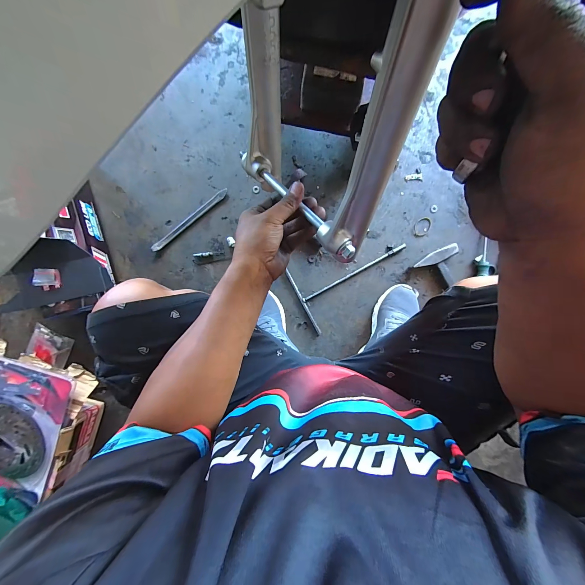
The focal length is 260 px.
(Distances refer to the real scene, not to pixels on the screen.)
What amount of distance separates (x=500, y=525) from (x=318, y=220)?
0.289 meters

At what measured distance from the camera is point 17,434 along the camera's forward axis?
58.5 cm

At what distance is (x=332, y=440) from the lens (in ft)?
0.681

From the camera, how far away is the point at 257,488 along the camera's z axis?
17.7cm

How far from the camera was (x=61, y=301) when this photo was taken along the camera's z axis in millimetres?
622

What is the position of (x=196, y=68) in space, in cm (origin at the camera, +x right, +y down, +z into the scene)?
(-24.9, -57.9, 66.5)

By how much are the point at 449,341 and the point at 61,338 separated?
2.942 ft

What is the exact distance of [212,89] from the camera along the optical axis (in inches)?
26.00

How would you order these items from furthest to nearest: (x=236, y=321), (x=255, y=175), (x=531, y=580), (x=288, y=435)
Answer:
(x=255, y=175)
(x=236, y=321)
(x=288, y=435)
(x=531, y=580)

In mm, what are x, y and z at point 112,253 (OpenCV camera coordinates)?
(-481, -104, 687)

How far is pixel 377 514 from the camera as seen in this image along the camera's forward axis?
0.158 meters

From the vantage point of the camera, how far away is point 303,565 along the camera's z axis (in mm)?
136

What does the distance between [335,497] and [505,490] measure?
0.115 metres

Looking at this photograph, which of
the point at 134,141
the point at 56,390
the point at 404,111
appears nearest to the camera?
the point at 404,111

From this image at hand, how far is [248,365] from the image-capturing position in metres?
0.367

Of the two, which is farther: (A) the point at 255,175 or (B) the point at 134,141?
(B) the point at 134,141

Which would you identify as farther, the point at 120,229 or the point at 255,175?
the point at 120,229

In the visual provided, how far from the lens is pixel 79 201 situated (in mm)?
619

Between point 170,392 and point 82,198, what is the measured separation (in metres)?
0.631

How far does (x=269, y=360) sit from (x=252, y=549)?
0.257 metres

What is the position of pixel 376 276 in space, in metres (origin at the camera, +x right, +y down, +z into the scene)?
(0.220, -0.041, 0.675)

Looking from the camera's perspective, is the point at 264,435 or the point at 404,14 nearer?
the point at 404,14

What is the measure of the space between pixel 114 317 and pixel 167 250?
44.5 cm
